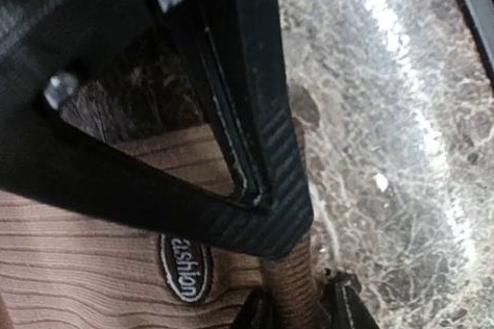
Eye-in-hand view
end effector lateral offset to the tan sock seen at (x=85, y=248): left 3 inches
the tan sock seen at (x=85, y=248) z distance from camera: 4 inches
